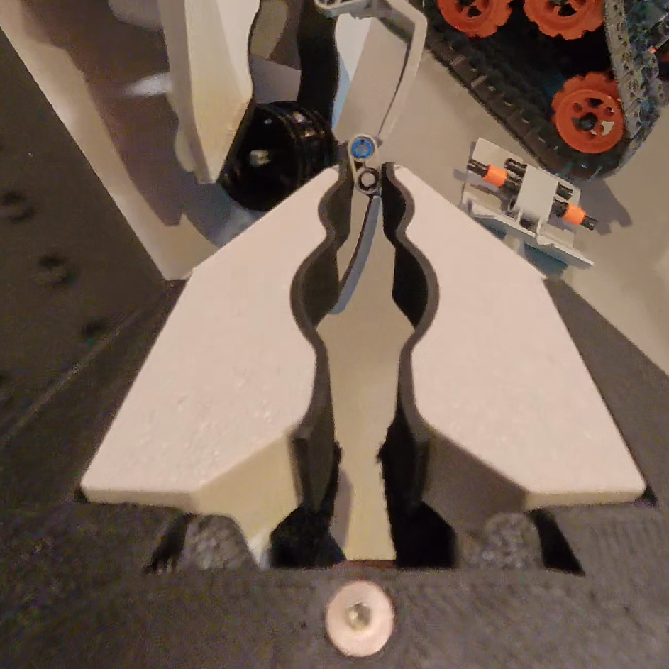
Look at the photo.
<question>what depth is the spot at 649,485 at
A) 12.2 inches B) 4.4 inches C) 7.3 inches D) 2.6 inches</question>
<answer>D</answer>
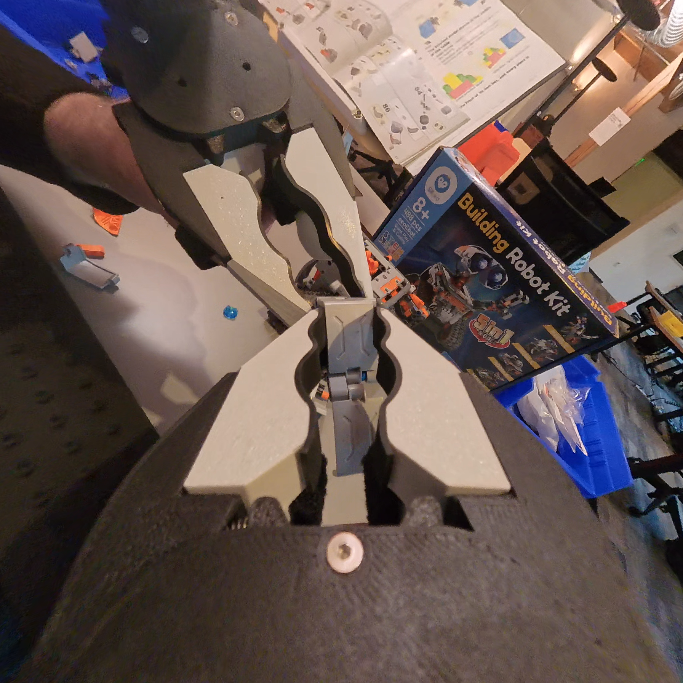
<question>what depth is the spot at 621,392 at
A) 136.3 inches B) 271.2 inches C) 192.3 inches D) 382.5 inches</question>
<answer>A</answer>
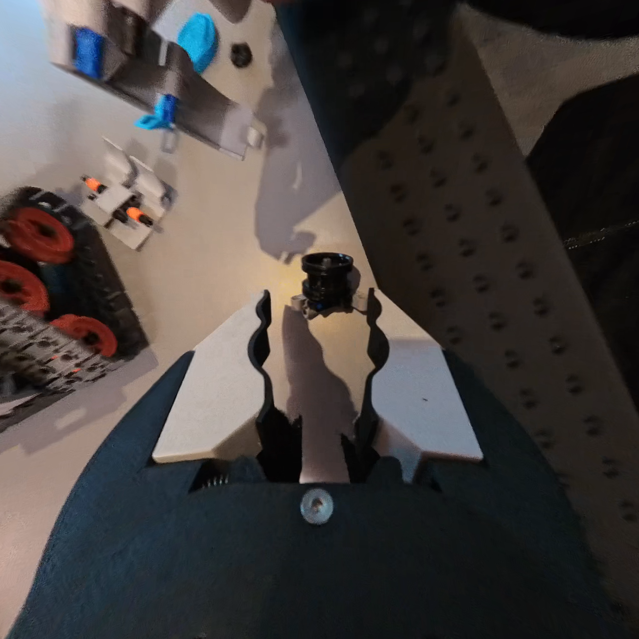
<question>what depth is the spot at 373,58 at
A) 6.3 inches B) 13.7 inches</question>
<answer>A</answer>
